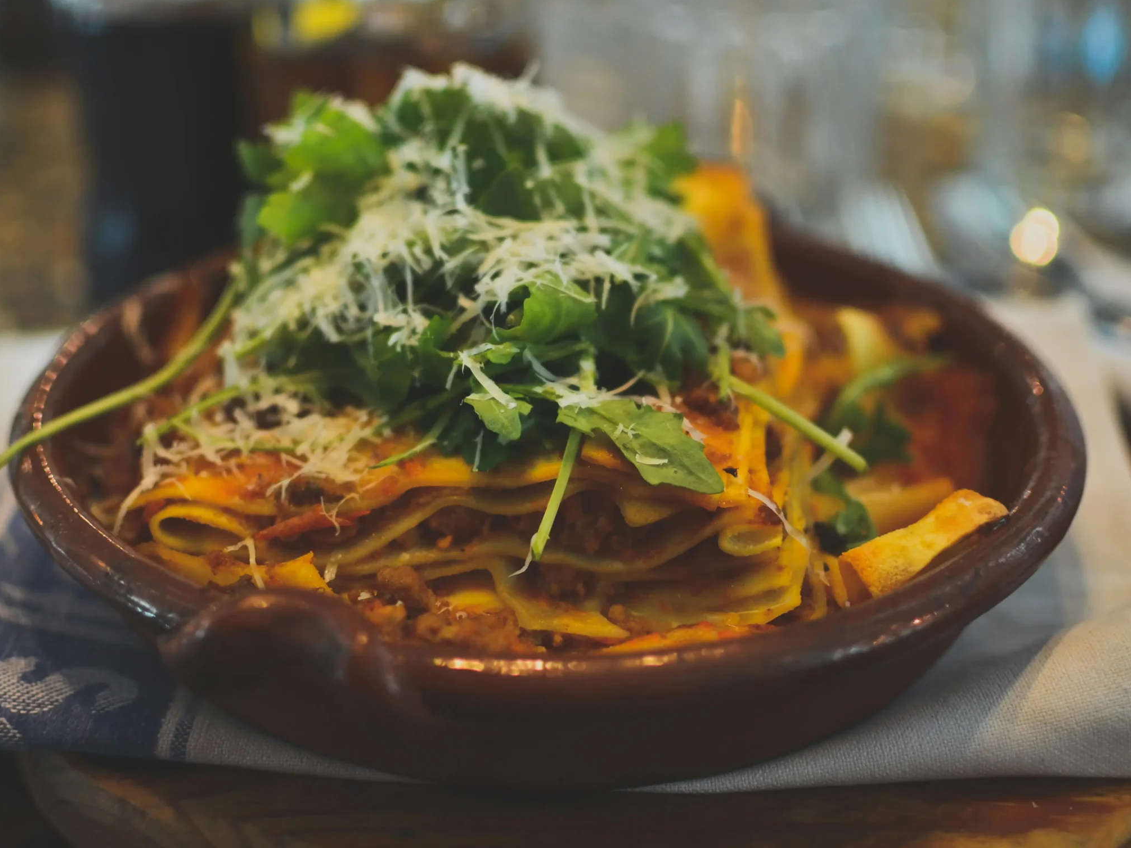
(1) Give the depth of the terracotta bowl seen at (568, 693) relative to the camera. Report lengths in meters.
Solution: Close to 0.296 meters.
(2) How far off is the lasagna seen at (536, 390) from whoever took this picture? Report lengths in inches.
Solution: Maybe 13.2 inches.
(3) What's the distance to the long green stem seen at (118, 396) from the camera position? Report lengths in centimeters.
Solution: About 36.2 centimeters.
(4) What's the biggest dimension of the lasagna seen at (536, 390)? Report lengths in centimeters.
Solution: I'd put the lasagna seen at (536, 390) at 15.7 centimeters.
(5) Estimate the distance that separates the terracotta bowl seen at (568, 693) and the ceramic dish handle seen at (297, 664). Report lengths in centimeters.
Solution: ~4.3 centimeters
